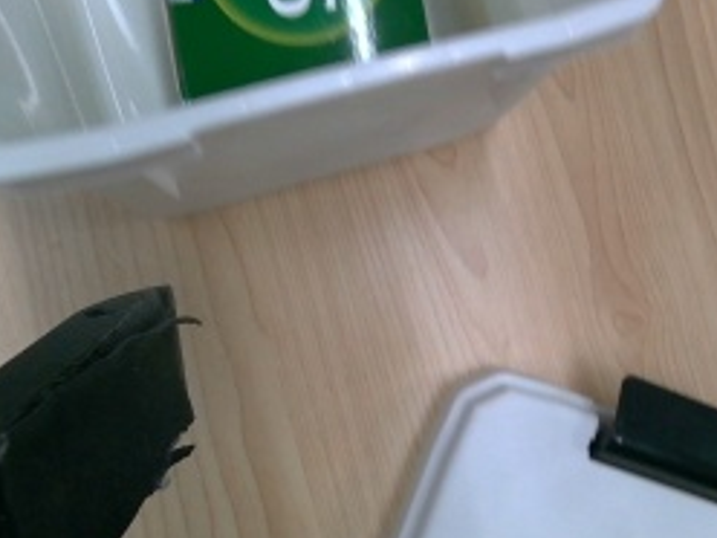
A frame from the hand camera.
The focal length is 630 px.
<question>What depth does the camera see the spot at (698, 363) at?</question>
<answer>Looks like 26.8 centimetres.</answer>
<question>Camera-to-spot at (692, 302) range?</question>
<answer>Looks like 26.9 centimetres.</answer>
<question>What distance separates the spot at (623, 496) from the camera?</question>
<answer>Estimated at 23.4 centimetres.</answer>
<question>Please tell me whether the spot at (513, 85) or the spot at (614, 496) is farther from the camera.</question>
<answer>The spot at (614, 496).</answer>
<question>dist the spot at (192, 30) to the spot at (221, 13)?</question>
<answer>Just about 1.0 centimetres.</answer>
<question>For this image, determine the depth of the spot at (221, 13).</question>
<answer>I'd say 19.0 centimetres.</answer>
<question>The spot at (698, 363) is how far from the spot at (692, 302)?</question>
<answer>2.8 centimetres or so.</answer>
<question>How far away does the spot at (192, 30) sit from the point where this was shot?</question>
<answer>The camera is 19.0 centimetres from the spot at (192, 30).</answer>
